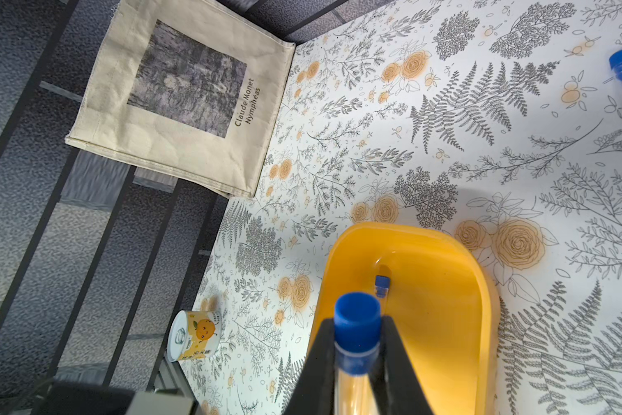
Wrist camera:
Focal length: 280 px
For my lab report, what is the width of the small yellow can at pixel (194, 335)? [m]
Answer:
0.090
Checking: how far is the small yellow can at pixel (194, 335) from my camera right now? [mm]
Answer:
473
